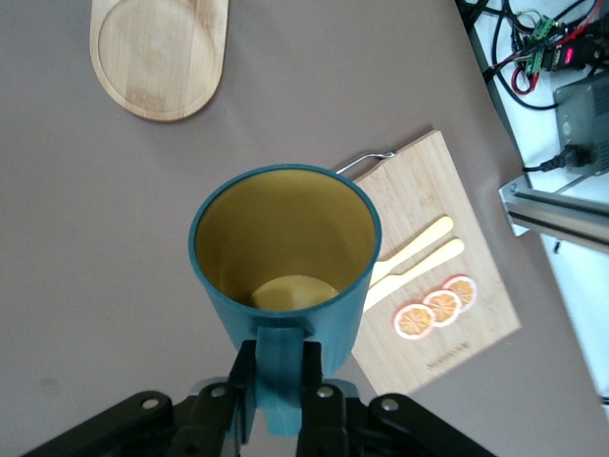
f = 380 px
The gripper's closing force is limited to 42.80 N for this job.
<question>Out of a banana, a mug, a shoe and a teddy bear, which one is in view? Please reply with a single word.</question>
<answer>Mug</answer>
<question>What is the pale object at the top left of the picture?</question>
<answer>It is a wooden tray or board with a rounded end and a shallow round recess.</answer>
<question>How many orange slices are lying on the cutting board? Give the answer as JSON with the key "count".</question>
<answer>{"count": 3}</answer>
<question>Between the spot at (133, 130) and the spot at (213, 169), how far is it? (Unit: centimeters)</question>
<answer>About 9.7 cm.</answer>
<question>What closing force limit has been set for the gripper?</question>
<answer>42.80 N</answer>
